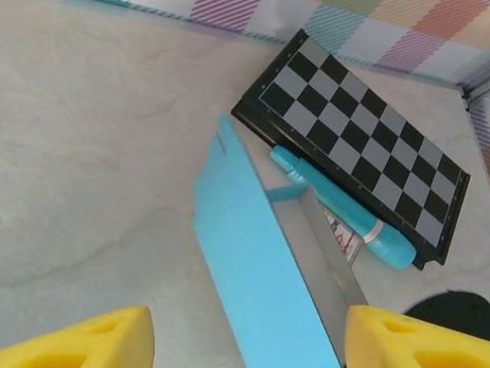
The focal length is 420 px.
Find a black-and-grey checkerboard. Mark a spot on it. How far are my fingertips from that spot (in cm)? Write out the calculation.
Where the fingertips would meet: at (249, 328), depth ≈ 9.3 cm
Black-and-grey checkerboard: at (321, 108), depth ≈ 58.5 cm
Ahead = object depth - fingertip depth = 58.5 - 9.3 = 49.2 cm
Right of the fingertips ≈ 10.5 cm
Down from the fingertips ≈ -12.3 cm
Distance = √(ahead² + right² + down²) = √(49.2² + 10.5² + (-12.3)²) = 51.8 cm
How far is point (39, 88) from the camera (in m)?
0.476
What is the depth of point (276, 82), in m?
0.570
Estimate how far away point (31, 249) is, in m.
0.409
